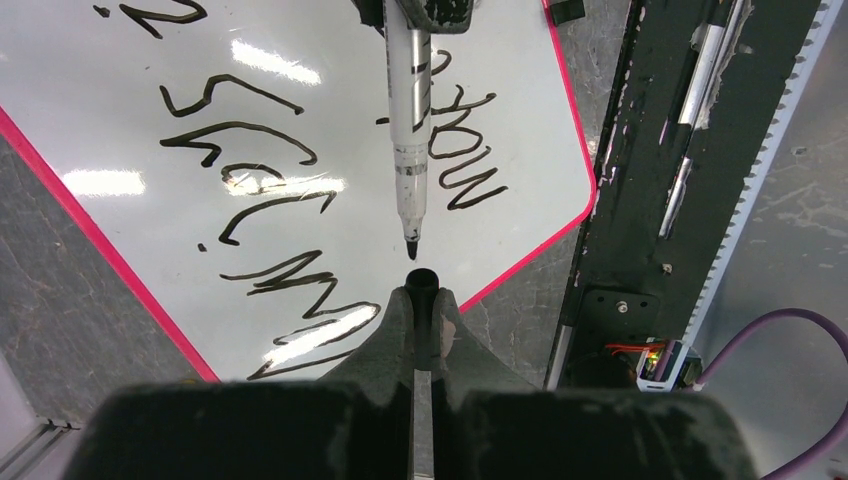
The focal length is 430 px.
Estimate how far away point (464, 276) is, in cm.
29.5
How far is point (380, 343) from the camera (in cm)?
9.4
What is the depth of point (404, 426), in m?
0.058
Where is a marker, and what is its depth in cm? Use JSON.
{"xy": [407, 42], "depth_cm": 8.9}
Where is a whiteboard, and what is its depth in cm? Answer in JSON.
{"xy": [198, 135], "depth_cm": 20.2}
